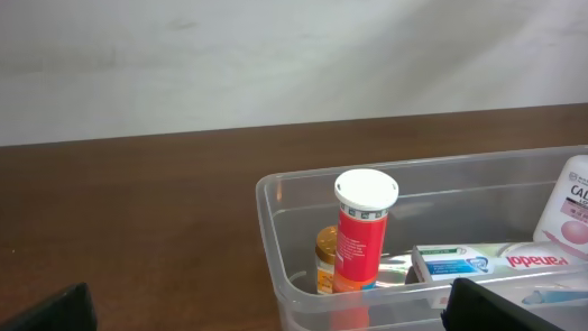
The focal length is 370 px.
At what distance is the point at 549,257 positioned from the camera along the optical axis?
315 millimetres

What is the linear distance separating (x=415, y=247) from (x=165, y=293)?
228 millimetres

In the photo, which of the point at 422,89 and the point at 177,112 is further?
the point at 422,89

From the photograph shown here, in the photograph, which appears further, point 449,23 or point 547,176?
point 449,23

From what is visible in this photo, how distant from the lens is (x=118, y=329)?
0.28 m

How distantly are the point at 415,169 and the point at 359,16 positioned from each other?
1.186 feet

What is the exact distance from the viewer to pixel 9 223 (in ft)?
1.29

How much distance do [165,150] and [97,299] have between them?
11.22 inches

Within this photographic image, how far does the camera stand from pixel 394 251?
35.9 cm

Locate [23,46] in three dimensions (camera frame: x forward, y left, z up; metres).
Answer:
(0.510, 0.397, 0.175)

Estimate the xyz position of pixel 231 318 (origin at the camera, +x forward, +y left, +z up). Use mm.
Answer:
(295, 52, -126)

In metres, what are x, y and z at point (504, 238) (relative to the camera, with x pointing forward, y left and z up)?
(0.376, -0.212, -0.074)

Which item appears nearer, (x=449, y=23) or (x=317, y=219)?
(x=317, y=219)

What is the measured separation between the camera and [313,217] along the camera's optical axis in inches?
12.46

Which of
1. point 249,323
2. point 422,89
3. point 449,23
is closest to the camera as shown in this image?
point 249,323

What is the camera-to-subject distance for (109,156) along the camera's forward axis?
0.54 meters

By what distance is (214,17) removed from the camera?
54.5 cm

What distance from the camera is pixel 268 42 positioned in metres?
0.58

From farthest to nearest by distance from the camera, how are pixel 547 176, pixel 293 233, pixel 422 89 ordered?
pixel 422 89 > pixel 547 176 > pixel 293 233

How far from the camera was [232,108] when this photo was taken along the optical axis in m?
0.62

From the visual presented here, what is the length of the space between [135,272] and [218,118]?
1.113ft

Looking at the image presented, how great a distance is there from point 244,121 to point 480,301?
575mm

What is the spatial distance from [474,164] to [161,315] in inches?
11.71
